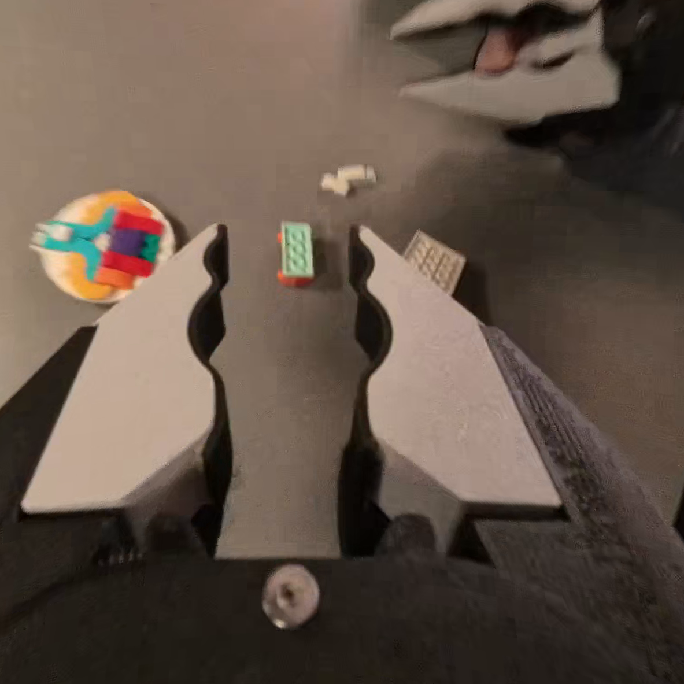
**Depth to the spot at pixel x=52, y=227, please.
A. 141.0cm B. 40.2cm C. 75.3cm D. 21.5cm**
D. 21.5cm

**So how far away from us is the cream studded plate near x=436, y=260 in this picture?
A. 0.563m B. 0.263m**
B. 0.263m

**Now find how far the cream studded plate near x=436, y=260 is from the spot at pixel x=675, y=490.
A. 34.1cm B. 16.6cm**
B. 16.6cm

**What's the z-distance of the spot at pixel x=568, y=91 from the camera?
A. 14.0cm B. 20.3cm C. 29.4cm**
B. 20.3cm

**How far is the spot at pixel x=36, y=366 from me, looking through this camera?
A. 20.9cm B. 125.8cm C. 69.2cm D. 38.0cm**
A. 20.9cm

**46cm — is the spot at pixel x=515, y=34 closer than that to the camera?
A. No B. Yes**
B. Yes

